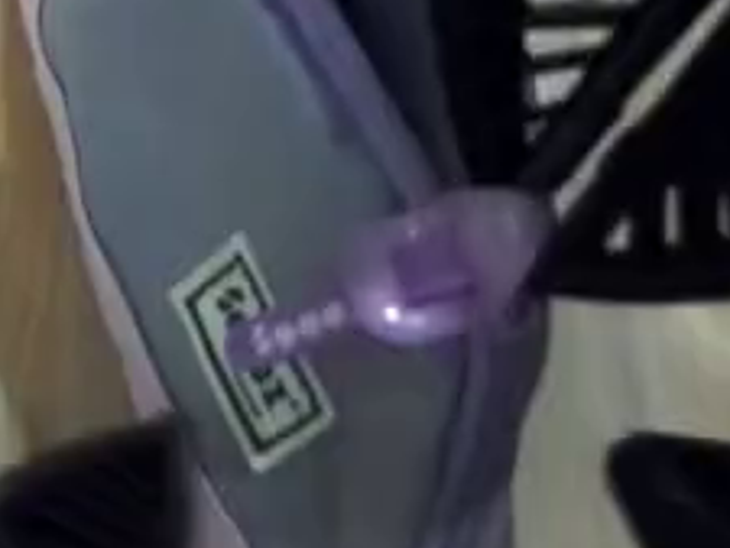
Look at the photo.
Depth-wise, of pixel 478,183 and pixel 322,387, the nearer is pixel 478,183.
